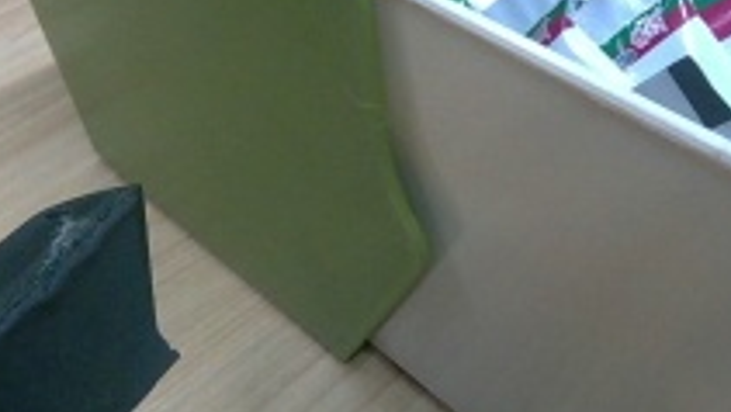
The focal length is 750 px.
From the lens, the spot at pixel [50, 25] is about 21.1 cm away.
The green case seen at [188, 50] lies at roughly 15.4 cm from the camera.
In this image, the depth of the spot at pixel [306, 95] is roughly 12.9 cm.
